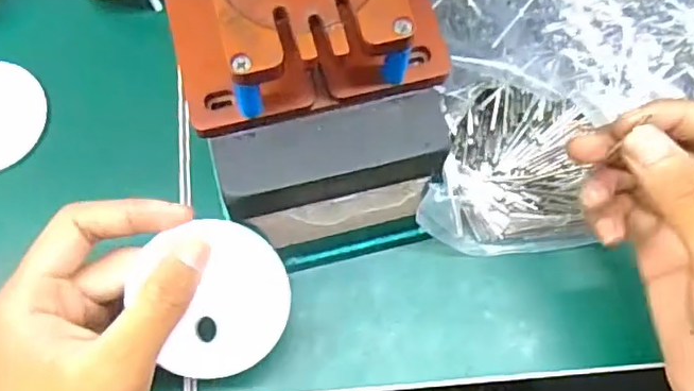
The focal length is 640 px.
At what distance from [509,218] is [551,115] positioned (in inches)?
2.22

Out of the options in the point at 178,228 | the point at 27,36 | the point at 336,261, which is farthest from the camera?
the point at 27,36

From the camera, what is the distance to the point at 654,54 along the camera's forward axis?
0.320 meters

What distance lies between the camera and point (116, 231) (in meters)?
0.245

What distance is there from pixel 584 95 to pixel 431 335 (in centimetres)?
13.7

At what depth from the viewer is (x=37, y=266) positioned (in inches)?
8.97

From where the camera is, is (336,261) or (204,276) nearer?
(204,276)

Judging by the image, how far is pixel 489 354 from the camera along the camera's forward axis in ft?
0.988

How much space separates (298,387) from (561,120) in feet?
0.604

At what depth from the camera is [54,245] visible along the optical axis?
0.764ft

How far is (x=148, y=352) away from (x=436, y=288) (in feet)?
0.470

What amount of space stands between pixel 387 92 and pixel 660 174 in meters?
0.107

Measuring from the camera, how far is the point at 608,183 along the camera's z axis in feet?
0.879

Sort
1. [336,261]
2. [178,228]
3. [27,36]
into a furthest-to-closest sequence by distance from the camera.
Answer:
[27,36]
[336,261]
[178,228]

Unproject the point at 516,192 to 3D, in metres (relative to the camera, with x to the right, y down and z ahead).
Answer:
(0.083, 0.000, 0.322)

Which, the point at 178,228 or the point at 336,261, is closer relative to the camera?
the point at 178,228

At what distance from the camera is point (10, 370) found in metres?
0.221

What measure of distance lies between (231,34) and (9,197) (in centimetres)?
17.2

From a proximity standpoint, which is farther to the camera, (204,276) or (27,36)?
(27,36)

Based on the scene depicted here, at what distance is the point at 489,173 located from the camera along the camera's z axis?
32.3 cm

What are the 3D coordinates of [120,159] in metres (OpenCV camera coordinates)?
(-0.128, -0.019, 0.353)

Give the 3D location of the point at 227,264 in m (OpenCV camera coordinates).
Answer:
(-0.049, 0.028, 0.253)

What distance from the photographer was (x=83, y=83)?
0.340 meters
